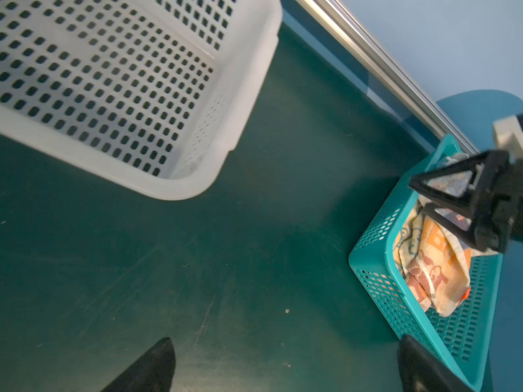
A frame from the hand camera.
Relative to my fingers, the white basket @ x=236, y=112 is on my left.
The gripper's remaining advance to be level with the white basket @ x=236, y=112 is 139 millimetres.
